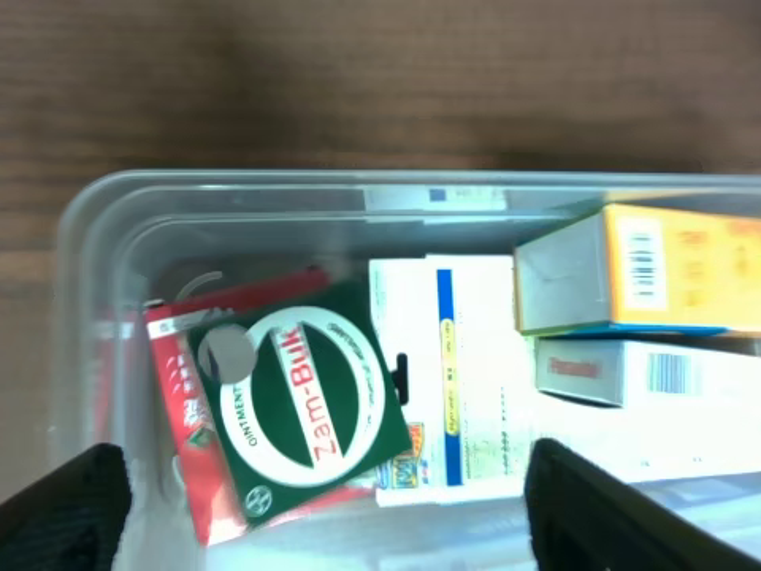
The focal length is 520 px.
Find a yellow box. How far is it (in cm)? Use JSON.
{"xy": [647, 270], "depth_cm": 16.8}
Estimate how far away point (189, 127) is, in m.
0.23
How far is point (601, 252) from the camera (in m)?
0.17
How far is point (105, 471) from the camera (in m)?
0.09
